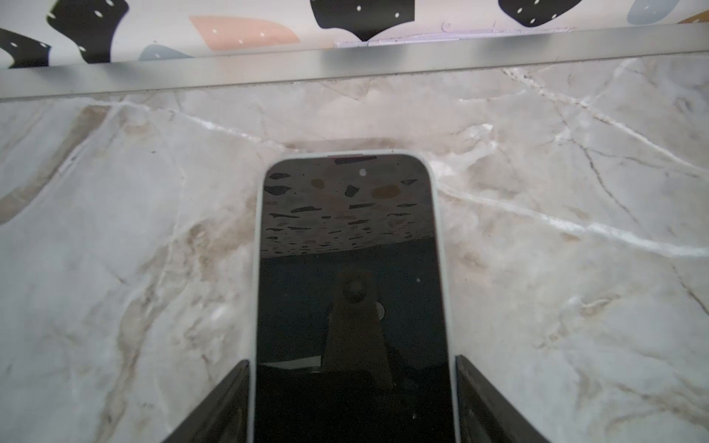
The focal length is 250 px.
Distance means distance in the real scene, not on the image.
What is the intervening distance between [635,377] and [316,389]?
125 mm

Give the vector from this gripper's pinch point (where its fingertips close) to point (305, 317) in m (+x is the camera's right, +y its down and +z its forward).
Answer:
(-0.016, -0.021, 0.001)

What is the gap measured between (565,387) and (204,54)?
9.66 inches

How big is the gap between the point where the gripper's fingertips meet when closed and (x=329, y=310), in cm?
2.4

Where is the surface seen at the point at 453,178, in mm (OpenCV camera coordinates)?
(50, -25, 119)

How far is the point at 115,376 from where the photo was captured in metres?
0.100

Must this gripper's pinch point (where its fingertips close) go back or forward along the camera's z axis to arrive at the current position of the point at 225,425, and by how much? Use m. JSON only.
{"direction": "back", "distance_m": 0.022}

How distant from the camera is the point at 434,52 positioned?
0.476 feet

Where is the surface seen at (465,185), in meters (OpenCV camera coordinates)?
(0.055, -0.021, 0.118)

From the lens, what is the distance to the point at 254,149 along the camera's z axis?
124 millimetres

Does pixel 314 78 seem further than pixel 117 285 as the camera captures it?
Yes

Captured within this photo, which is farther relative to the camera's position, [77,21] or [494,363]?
[77,21]

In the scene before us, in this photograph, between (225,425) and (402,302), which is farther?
(402,302)

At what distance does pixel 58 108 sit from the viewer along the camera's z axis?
0.433 ft

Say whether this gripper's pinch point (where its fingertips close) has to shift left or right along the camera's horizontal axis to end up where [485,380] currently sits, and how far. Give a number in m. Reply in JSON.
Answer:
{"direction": "right", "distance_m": 0.043}

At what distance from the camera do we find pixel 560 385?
0.319ft

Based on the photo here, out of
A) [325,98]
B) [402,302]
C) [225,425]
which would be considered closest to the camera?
[225,425]

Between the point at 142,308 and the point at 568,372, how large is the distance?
0.177 m

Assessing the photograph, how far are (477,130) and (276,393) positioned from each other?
14.1cm

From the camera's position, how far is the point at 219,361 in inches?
3.97

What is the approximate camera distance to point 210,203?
0.117 meters

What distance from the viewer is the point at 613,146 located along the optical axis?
0.121 metres

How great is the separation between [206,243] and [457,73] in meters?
0.151

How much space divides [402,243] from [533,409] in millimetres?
77

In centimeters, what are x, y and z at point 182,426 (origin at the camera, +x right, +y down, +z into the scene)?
(-4.3, 4.6, 6.4)

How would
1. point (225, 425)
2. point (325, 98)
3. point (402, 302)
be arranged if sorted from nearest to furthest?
point (225, 425), point (402, 302), point (325, 98)

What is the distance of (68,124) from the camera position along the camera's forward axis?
128mm
